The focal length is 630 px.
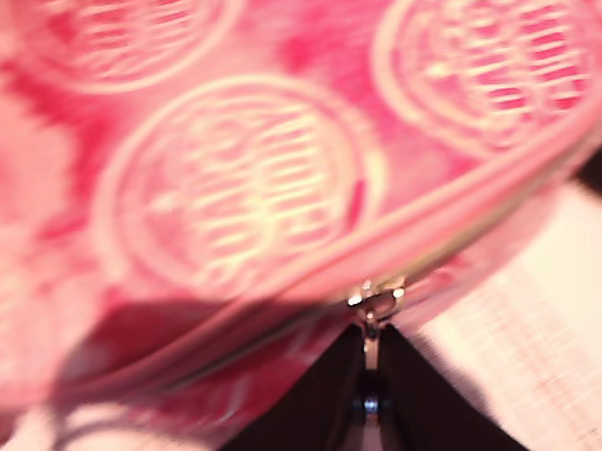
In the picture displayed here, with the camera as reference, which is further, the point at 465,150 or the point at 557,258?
the point at 557,258

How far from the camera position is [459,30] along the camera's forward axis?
139 mm

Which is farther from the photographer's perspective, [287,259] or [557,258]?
[557,258]

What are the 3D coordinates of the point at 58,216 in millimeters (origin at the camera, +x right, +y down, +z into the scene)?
(-48, -2, 132)

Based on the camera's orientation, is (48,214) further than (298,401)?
Yes

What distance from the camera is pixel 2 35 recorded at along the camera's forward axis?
0.145m

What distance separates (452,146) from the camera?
0.132 m

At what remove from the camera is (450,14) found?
140 millimetres

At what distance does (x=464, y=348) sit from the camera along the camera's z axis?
0.659ft

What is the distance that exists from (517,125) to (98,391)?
0.101 m

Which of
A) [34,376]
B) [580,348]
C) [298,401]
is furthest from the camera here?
[580,348]

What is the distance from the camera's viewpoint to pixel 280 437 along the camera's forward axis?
87 mm

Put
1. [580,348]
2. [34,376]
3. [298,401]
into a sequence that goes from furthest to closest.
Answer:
1. [580,348]
2. [34,376]
3. [298,401]

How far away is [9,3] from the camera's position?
148mm

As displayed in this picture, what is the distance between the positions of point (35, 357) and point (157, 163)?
4.3 centimetres

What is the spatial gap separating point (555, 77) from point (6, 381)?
12.8 centimetres

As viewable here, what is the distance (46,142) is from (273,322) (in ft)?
0.196

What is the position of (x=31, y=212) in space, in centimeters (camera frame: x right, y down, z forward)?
(-5.3, -0.3, 13.3)

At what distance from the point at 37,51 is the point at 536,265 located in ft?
0.526

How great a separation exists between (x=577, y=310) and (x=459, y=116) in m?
0.103

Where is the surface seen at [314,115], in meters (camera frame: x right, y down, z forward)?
(0.003, -0.023, 0.134)

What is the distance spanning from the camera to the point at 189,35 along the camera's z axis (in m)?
0.142

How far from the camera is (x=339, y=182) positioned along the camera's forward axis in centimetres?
13.0
